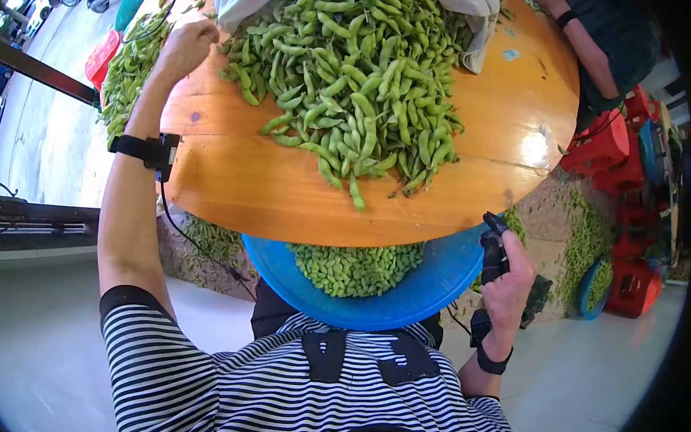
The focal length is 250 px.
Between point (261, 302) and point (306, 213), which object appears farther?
point (261, 302)

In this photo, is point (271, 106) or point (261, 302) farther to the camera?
point (261, 302)

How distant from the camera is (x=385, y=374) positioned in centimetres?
25.5

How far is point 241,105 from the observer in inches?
12.30

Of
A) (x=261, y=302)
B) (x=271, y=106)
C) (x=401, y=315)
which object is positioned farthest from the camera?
(x=261, y=302)

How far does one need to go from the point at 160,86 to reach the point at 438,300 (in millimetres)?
476

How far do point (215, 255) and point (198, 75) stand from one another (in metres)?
0.94

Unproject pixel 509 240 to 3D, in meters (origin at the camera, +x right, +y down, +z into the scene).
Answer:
(0.198, 0.032, 0.256)

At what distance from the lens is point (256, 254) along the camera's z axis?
0.38m

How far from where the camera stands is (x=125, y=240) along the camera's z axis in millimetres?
193

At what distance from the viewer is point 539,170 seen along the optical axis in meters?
0.32

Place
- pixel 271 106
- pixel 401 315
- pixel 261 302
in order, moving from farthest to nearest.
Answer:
1. pixel 261 302
2. pixel 401 315
3. pixel 271 106

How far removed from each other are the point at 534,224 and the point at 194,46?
162.0cm

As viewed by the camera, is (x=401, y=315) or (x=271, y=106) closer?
(x=271, y=106)

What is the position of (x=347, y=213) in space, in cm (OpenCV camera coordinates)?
(0.2, -0.4, 31.3)

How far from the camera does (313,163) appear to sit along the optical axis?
0.31 metres

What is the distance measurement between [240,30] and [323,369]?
47.4 centimetres

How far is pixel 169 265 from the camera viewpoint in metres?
1.06

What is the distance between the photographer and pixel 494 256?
0.28 meters

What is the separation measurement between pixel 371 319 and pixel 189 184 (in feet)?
1.11

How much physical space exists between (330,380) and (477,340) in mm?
246

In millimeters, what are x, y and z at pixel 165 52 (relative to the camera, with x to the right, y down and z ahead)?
(-219, -204, 202)

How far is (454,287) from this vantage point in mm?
354
